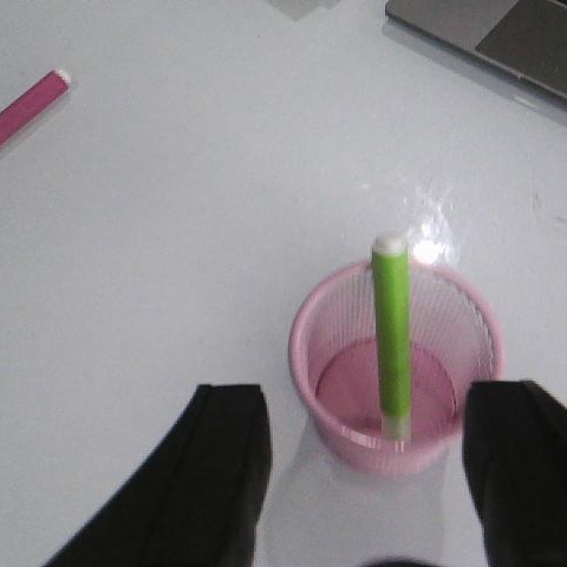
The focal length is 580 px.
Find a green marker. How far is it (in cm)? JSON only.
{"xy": [389, 248], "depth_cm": 23.4}
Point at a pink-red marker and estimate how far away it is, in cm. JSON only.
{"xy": [21, 111], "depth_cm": 41.0}
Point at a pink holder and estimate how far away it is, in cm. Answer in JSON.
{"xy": [455, 333], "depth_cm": 27.1}
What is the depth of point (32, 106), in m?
0.415
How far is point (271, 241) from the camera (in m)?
0.374
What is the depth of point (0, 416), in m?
0.322
